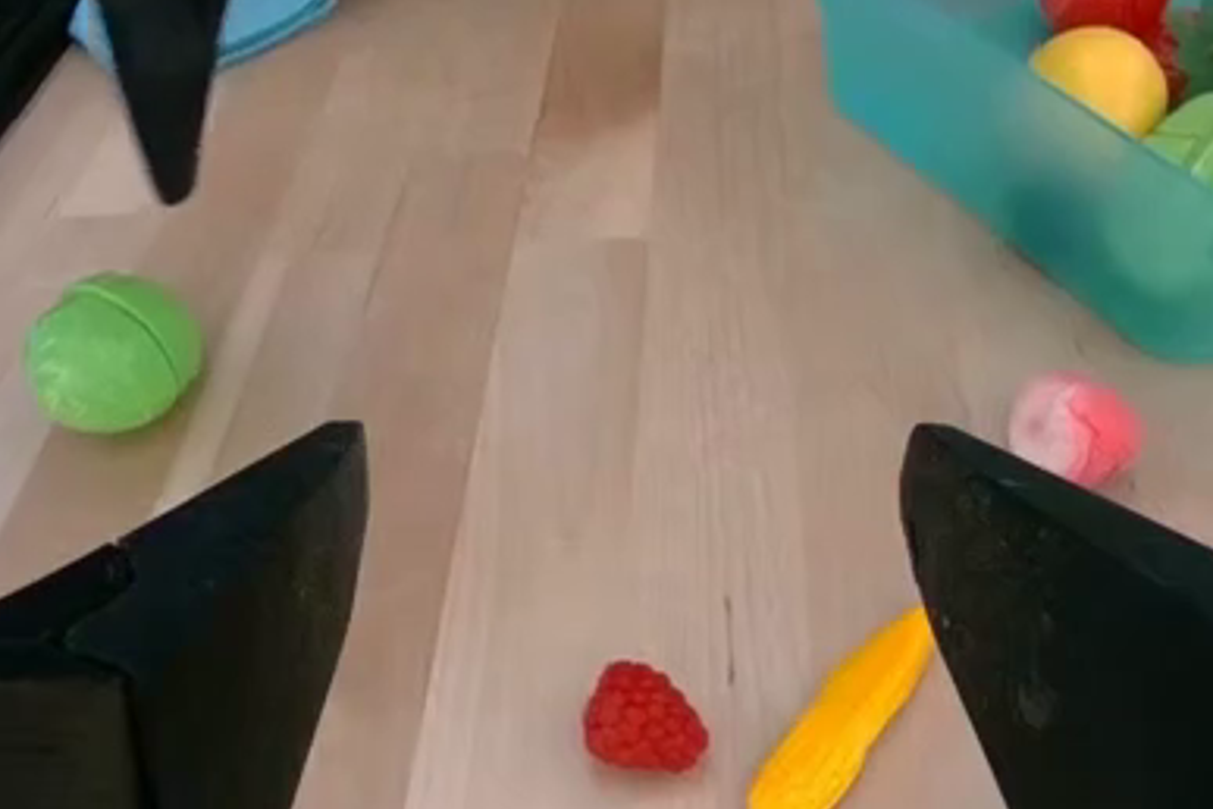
[request] Would the berry go between two walls 4.4 cm apart? Answer yes or no.
[reply] Yes
[request] how far away is the berry from the camera in this shot
Report lengths in cm. No need to be exact.
[reply] Roughly 22 cm
